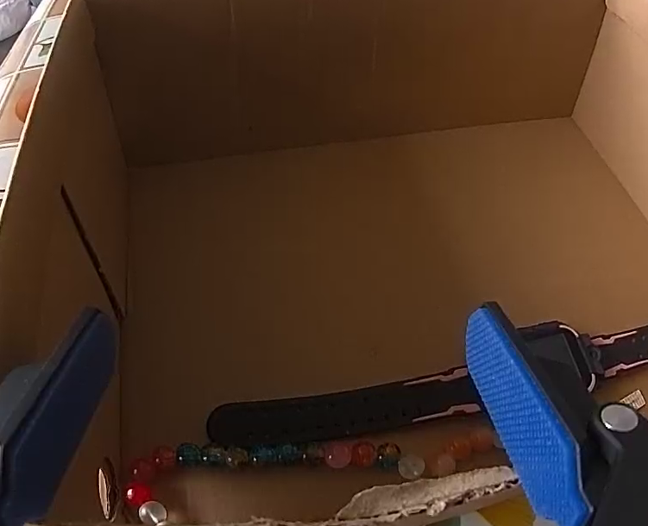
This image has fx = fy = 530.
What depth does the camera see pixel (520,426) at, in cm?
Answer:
9.4 cm.
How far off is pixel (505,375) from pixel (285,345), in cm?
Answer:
14.8 cm.
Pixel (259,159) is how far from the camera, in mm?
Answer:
310 mm.
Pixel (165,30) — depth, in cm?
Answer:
24.1 cm.
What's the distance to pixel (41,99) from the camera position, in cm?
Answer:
16.1 cm.
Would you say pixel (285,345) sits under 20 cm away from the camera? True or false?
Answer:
False.
